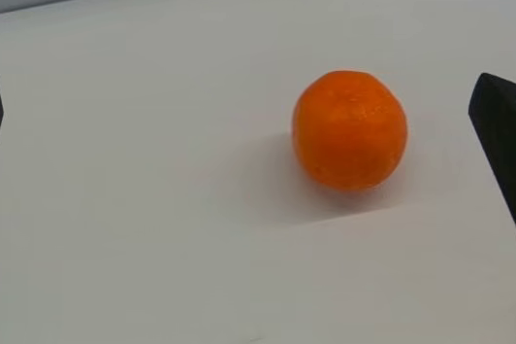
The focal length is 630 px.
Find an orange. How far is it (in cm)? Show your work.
Pixel: (349, 123)
Edges: (349, 71), (349, 190)
Size in the image = 190 − 71 = 119 px
Real size ≈ 7.5 cm
Distance = focal length × real size / size in the image = 630 × 7.5 / 119 = 39.7 cm
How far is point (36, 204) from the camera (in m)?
0.452
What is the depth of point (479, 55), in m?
0.479
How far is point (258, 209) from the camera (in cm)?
42.6
